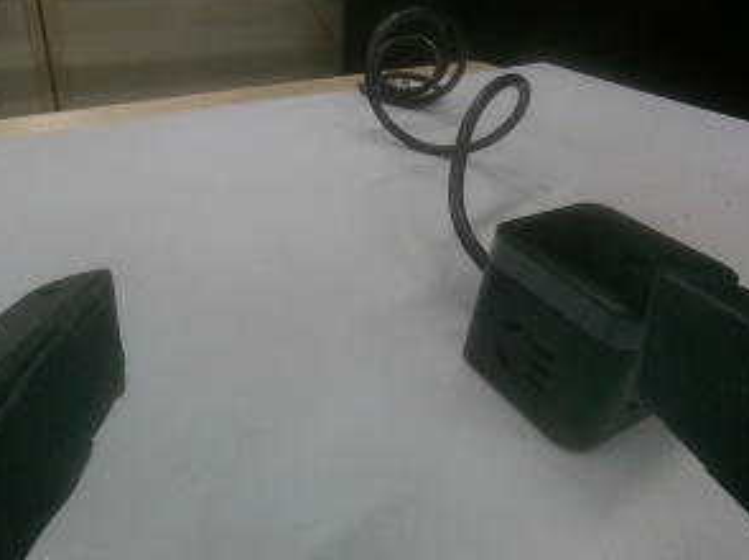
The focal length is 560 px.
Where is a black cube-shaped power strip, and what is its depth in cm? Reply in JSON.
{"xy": [577, 258], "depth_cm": 17.4}
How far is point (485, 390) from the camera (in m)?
0.203
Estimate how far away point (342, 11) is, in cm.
172.8
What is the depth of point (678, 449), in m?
0.186
